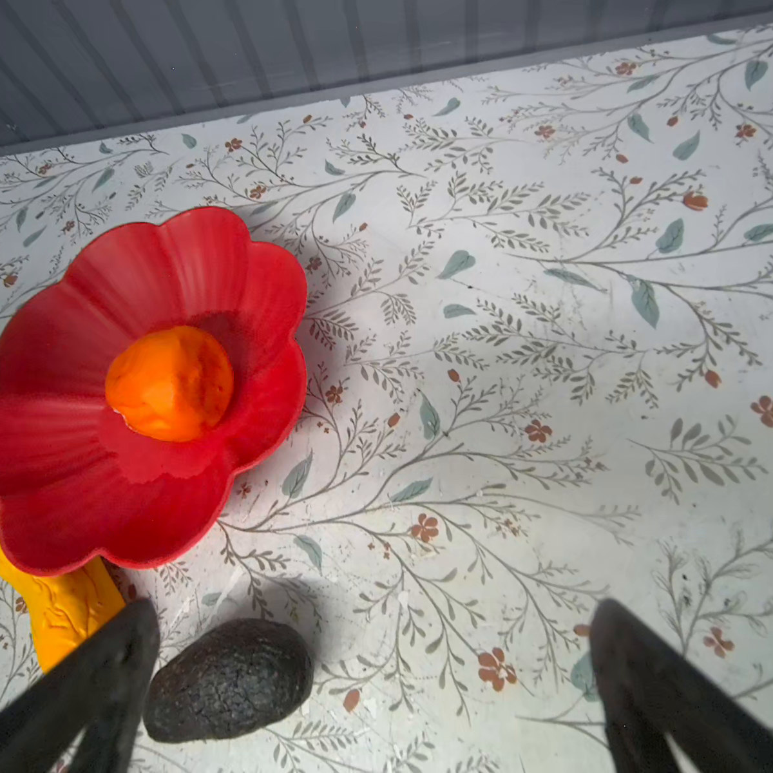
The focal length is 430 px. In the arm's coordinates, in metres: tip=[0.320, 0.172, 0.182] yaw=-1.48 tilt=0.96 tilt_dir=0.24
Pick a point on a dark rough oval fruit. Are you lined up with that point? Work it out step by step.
Dark rough oval fruit: pixel (236, 683)
Spot straight below the gripper: (434, 618)
Offset right in the picture ≈ -0.094 m
Offset up in the picture ≈ -0.025 m
Picture right, in the arm's axes = (cos(yaw), sin(yaw)) = (cos(-1.48), sin(-1.48)) = (0.091, -0.996)
Picture up, in the arm's axes = (-sin(yaw), cos(yaw)) = (0.996, 0.091)
Move = offset right · picture right + offset up · picture up = -0.094 · (0.091, -0.996) + (-0.025) · (0.996, 0.091) = (-0.033, 0.091) m
New position = tip + move = (0.320, 0.172) + (-0.033, 0.091) = (0.287, 0.263) m
Distance to move = √((-0.033)² + 0.091²) = 0.097 m
Lined up (within 0.02 m)? 0.097 ≥ 0.02, so no
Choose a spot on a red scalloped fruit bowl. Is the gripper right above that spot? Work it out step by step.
Red scalloped fruit bowl: pixel (94, 489)
Spot straight below the gripper: (434, 618)
Offset right in the picture ≈ -0.231 m
Offset up in the picture ≈ 0.077 m
Picture right, in the arm's axes = (cos(yaw), sin(yaw)) = (cos(-1.48), sin(-1.48)) = (0.091, -0.996)
Picture up, in the arm's axes = (-sin(yaw), cos(yaw)) = (0.996, 0.091)
Move = offset right · picture right + offset up · picture up = -0.231 · (0.091, -0.996) + 0.077 · (0.996, 0.091) = (0.056, 0.237) m
New position = tip + move = (0.320, 0.172) + (0.056, 0.237) = (0.376, 0.409) m
Distance to move = √(0.056² + 0.237²) = 0.244 m
Lined up (within 0.02 m)? 0.244 ≥ 0.02, so no
